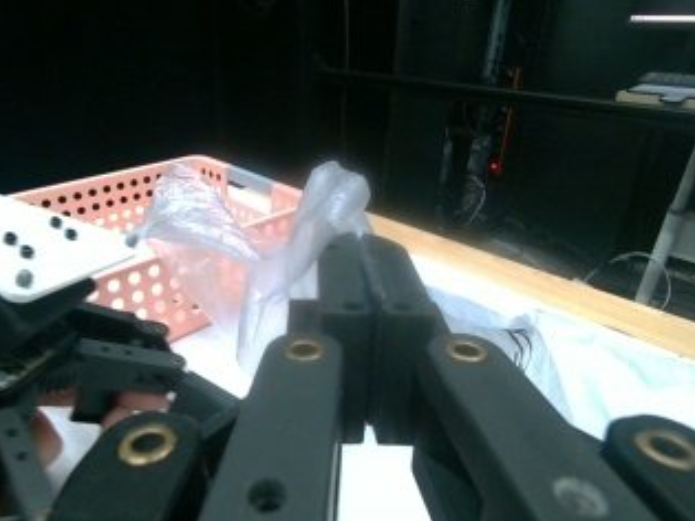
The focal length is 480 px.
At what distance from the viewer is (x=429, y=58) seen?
1591 millimetres

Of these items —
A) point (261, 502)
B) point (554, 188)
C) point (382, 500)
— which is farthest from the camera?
point (554, 188)

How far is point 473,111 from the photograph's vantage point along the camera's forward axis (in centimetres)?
195.3

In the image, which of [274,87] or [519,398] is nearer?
[519,398]

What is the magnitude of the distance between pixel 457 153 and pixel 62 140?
1.440 metres

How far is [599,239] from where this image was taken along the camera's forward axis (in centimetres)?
175.2

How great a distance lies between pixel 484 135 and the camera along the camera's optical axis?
79.00 inches

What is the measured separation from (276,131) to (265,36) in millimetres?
292

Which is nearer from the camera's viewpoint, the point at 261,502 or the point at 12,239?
the point at 261,502

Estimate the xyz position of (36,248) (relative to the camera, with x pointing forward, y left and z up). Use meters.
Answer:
(0.173, 0.117, 0.005)

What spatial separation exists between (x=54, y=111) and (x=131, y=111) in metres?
0.189

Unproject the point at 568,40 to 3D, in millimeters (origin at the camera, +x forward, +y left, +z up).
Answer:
(1858, -833, 832)

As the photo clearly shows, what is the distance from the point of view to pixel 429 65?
63.09 inches

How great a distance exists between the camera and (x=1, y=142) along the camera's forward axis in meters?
0.969

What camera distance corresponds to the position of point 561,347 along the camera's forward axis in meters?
0.331

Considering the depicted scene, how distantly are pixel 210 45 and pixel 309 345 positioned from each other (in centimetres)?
144.4

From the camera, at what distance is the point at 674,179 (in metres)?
1.500

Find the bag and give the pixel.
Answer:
(316, 217)
